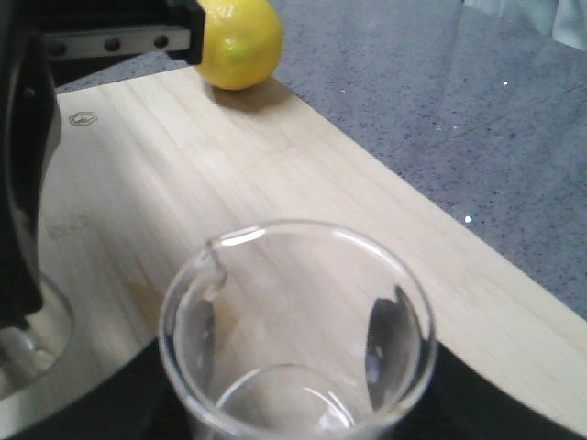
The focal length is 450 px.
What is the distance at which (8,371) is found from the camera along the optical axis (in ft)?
0.380

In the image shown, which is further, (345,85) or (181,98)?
(345,85)

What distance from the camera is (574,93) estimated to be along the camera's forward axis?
38.3 centimetres

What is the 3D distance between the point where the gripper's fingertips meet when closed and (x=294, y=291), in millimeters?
10

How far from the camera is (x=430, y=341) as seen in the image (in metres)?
0.091

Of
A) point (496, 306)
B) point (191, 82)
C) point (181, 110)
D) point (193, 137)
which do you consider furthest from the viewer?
point (191, 82)

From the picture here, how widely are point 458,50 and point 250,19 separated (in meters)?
0.251

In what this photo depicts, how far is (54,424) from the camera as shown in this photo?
0.065 m

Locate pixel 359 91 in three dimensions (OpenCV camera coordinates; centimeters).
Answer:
(5.1, -9.8, 36.9)

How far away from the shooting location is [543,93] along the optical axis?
0.382 meters

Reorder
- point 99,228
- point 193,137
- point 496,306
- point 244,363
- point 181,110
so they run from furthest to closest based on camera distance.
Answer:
point 181,110 → point 193,137 → point 99,228 → point 496,306 → point 244,363

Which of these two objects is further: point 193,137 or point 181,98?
point 181,98

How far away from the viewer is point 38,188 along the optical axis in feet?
0.322

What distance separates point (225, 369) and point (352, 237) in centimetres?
5.0

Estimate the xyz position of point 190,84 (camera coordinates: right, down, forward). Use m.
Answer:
(-0.075, -0.088, 0.316)

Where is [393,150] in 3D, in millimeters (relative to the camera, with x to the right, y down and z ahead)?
(66, -41, 307)

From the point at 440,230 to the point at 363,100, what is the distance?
165mm

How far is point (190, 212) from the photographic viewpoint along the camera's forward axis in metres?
0.228

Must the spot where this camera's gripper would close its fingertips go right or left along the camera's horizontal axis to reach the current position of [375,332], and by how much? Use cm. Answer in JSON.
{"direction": "right", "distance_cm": 1.8}

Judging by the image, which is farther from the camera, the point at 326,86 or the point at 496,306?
the point at 326,86

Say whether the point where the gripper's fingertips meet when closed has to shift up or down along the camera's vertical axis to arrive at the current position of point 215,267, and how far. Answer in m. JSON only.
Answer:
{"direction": "up", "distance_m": 0.019}

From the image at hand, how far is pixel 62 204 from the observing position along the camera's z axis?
22.8 centimetres

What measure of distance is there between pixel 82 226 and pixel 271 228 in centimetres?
14.9

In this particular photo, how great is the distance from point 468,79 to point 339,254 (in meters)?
0.343

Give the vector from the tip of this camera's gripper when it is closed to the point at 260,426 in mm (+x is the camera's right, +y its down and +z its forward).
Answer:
(-11, 27, 5)

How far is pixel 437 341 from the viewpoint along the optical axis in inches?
3.71

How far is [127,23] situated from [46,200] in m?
0.131
